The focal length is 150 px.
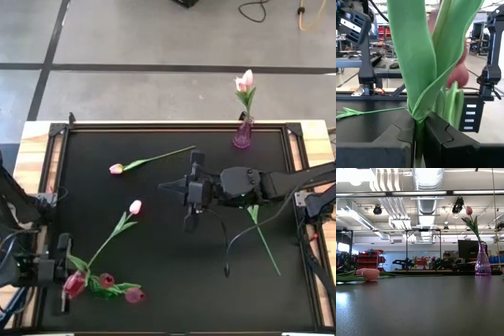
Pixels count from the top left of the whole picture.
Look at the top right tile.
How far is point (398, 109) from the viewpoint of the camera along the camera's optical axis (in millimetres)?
667

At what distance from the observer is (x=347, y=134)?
1.573 ft

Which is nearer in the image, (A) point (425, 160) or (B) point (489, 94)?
(A) point (425, 160)

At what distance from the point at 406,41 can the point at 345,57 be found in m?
1.188

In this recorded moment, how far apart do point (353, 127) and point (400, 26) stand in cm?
53.2

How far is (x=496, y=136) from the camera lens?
200.3cm

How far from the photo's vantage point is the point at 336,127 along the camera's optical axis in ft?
1.679

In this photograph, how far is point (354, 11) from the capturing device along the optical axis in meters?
0.275

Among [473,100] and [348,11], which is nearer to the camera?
[348,11]

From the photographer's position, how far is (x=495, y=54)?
0.719 meters

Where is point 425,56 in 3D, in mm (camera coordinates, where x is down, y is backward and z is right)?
(-14, -78, 2)

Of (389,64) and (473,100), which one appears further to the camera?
(389,64)

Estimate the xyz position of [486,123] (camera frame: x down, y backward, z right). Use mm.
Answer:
(573, -2269, 938)

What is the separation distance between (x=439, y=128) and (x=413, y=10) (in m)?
0.057

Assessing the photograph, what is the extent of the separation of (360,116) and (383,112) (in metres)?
0.095

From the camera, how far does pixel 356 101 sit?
0.718 metres

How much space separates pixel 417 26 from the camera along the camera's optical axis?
0.242 feet

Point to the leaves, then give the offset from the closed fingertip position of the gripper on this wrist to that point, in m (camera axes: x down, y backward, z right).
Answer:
[425, 55], offset (-0.034, 0.032, 0.005)
